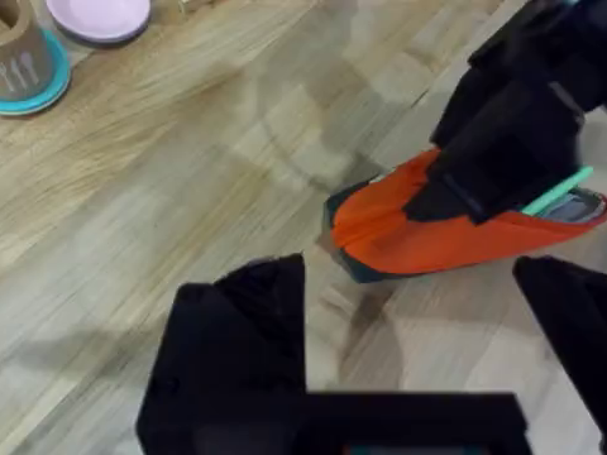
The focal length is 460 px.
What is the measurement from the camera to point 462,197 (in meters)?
0.224

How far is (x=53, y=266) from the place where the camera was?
12.84 inches

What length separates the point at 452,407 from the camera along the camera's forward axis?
85mm

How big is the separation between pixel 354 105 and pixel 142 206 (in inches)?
8.30

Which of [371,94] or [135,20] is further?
[371,94]

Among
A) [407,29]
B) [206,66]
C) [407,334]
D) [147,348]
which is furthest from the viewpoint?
[407,29]

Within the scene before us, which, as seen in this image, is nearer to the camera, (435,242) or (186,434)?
(186,434)

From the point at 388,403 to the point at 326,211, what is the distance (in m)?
0.302

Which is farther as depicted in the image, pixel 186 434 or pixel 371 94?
pixel 371 94

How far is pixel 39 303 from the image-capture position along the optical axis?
317 mm

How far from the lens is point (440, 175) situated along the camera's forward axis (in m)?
0.228

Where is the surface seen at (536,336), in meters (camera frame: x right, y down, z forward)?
(0.205, 0.096, 0.402)

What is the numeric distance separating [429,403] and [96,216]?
1.033 feet

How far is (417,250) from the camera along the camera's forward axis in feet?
1.095

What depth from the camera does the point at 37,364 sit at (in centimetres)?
30.6

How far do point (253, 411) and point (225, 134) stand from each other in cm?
32.3

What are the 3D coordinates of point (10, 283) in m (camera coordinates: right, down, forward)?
(-0.201, 0.039, 0.316)

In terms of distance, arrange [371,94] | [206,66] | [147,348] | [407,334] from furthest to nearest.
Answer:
[371,94] → [206,66] → [407,334] → [147,348]

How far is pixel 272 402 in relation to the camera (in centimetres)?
9.3

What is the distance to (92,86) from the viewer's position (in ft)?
1.224

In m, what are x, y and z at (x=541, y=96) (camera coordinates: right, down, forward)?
(0.105, -0.057, 0.202)

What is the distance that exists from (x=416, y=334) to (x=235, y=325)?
28.6 cm

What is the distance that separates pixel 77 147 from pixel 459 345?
1.129 ft
